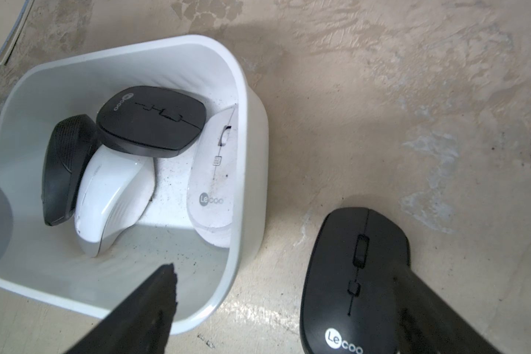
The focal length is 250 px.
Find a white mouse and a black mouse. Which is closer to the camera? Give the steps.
White mouse: pixel (115, 191), depth ≈ 21.5 cm
Black mouse: pixel (347, 315), depth ≈ 14.2 cm
Depths: 14.2 < 21.5
Closer to the camera: black mouse
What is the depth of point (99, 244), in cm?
22.2
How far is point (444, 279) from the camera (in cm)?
15.4
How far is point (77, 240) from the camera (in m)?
0.245
